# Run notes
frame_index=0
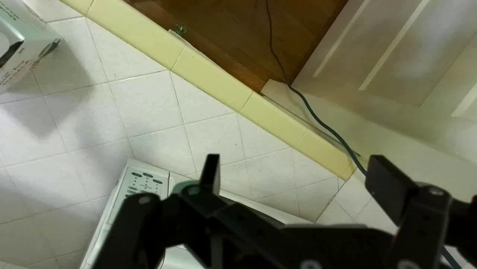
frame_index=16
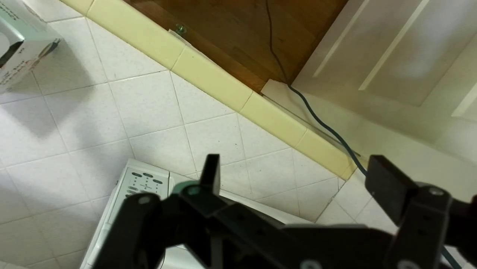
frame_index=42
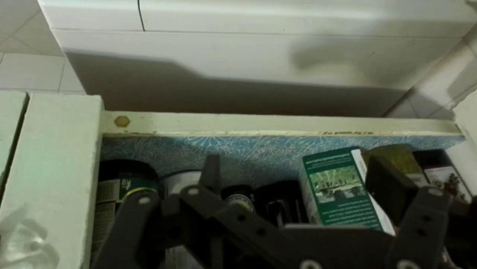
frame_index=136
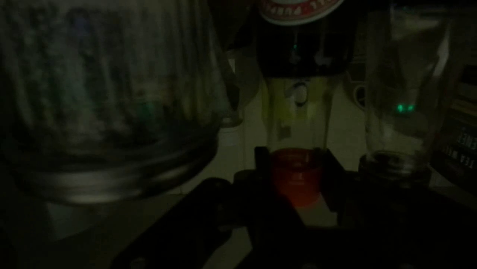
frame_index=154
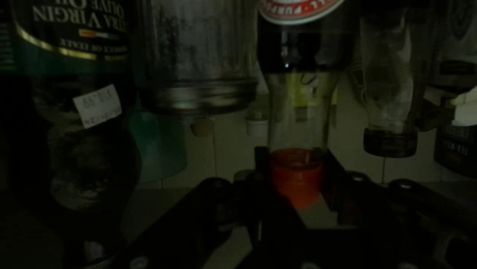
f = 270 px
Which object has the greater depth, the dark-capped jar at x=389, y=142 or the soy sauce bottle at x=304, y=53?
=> the dark-capped jar
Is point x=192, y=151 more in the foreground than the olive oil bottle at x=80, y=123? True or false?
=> false
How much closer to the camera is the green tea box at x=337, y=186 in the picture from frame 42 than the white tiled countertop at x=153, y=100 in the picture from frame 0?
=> 25.6 centimetres
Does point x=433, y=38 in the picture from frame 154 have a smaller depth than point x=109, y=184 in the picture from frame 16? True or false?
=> true
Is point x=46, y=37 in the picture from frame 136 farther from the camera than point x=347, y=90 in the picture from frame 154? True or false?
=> false
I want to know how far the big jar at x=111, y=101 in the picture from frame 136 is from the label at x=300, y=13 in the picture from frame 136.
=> 8.2 centimetres
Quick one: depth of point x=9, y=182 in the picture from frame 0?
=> 54.5 centimetres
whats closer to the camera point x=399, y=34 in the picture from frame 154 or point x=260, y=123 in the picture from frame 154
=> point x=399, y=34 in the picture from frame 154
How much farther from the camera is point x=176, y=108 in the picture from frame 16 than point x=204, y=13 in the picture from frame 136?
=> 47.1 centimetres
